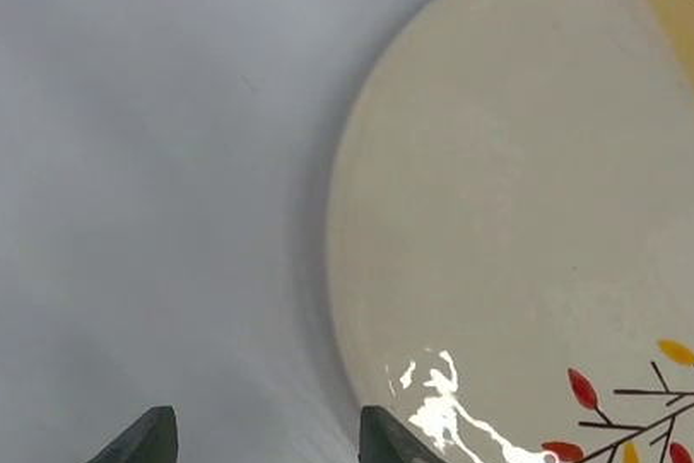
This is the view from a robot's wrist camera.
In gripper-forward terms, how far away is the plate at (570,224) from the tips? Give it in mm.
70 millimetres along the approach axis.

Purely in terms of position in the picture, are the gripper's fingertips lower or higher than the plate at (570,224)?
In the picture, the gripper's fingertips appear lower than the plate at (570,224).

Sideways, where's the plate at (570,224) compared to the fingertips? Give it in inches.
Roughly 3.6 inches to the right.

